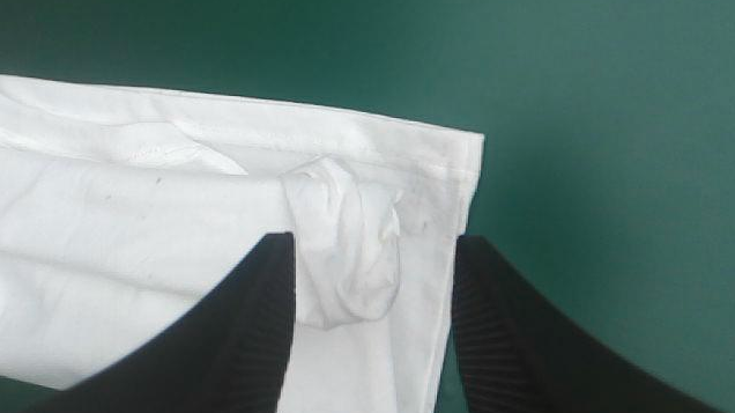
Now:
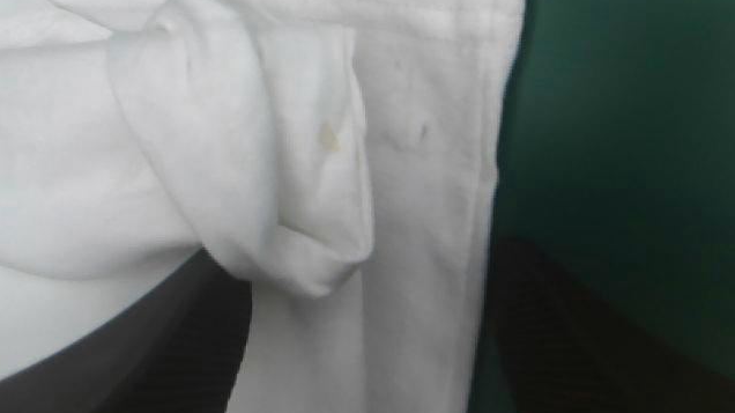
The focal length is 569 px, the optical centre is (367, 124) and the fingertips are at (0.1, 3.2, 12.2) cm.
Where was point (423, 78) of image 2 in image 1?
[427, 198]
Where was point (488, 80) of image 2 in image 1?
[462, 201]
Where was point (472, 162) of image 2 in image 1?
[451, 241]
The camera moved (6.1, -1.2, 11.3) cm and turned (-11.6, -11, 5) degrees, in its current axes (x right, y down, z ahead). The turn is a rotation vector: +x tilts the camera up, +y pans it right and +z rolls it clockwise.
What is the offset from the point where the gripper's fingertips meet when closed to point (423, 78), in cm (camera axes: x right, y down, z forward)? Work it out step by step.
Same point in image 1: (427, 198)
Lens distortion: small
With the camera's turn undone = (427, 198) rotated by (11.6, 11, -5) degrees = (542, 72)
Disparity in x = 542 − 423 = 119 px
Pixels from centre = 542 − 367 = 175 px
Depth = (focal length × move right − pixels from centre × move ahead) ÷ disparity = (569 × 6.1 − 175 × 11.3) ÷ 119 = (3470.9 − 1977.5) ÷ 119 = 1493.4 ÷ 119 = 12.5 cm
Right of the camera = (x − centre x) × depth ÷ focal length = (423 − 367) × 12.5 ÷ 569 = 1.2 cm
Down from the camera = (y − centre y) × depth ÷ focal length = (78 − 124) × 12.5 ÷ 569 = -1.0 cm
Offset = (right, down, depth) − fingertips = (1.2, -1.0, 12.5) − (0.1, 3.2, 12.2) = (1.1, -4.2, 0.3) cm
Between the fingers? no
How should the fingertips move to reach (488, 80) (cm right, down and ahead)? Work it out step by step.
Same point in image 1: (462, 201)
Lens distortion: small
With the camera's turn undone = (462, 201) rotated by (11.6, 11, -5) degrees = (580, 72)
Disparity in x = 580 − 488 = 92 px
Pixels from centre = 580 − 367 = 213 px
Depth = (focal length × move right − pixels from centre × move ahead) ÷ disparity = (569 × 6.1 − 213 × 11.3) ÷ 92 = (3470.9 − 2406.9) ÷ 92 = 1064 ÷ 92 = 11.6 cm
Right of the camera = (x − centre x) × depth ÷ focal length = (488 − 367) × 11.6 ÷ 569 = 2.5 cm
Down from the camera = (y − centre y) × depth ÷ focal length = (80 − 124) × 11.6 ÷ 569 = -0.9 cm
Offset = (right, down, depth) − fingertips = (2.5, -0.9, 11.6) − (0.1, 3.2, 12.2) = (2.4, -4.1, -0.6) cm
Between the fingers? no
